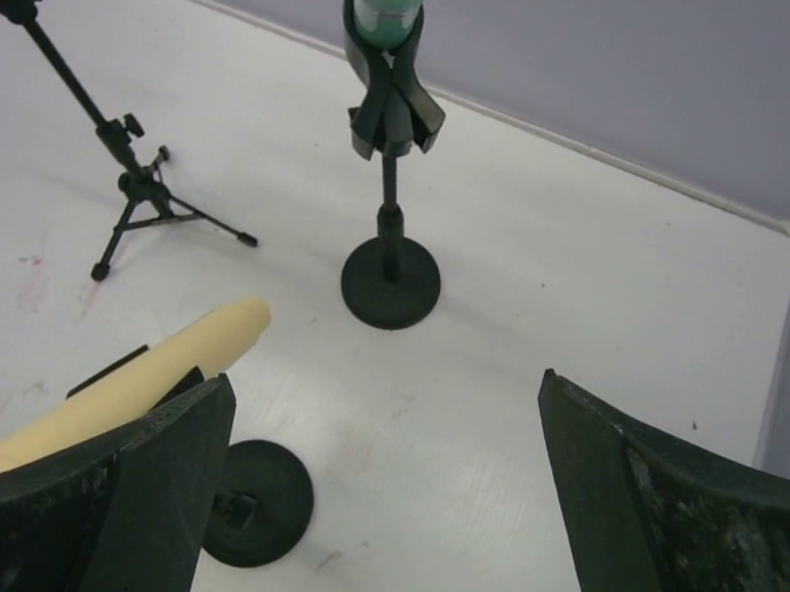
Left or right: which way must the jaws travel to line up with the tripod at (23, 11)? Reply in plain English.
From what I can see, left.
Is the stand at (391, 278) within a radius of 26 cm around the gripper fingertips?
no
How far ahead, along the approach direction, is the tripod at (23, 11) from the gripper fingers? Reply in plain English.
I'd say 30.2 cm.
